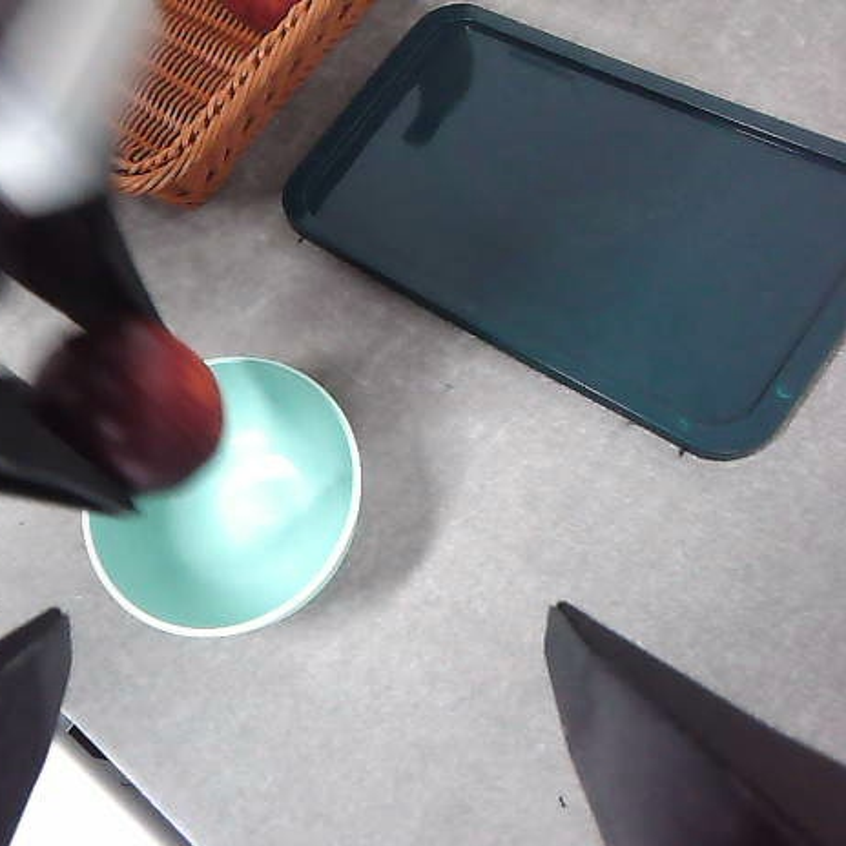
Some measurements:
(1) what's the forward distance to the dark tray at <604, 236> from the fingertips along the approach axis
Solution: About 29.5 cm along the axis.
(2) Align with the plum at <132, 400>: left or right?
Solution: Pretty sure it's left.
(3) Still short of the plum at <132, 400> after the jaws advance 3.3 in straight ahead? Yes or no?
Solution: Yes
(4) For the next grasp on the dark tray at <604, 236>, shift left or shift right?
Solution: Confirmed: right.
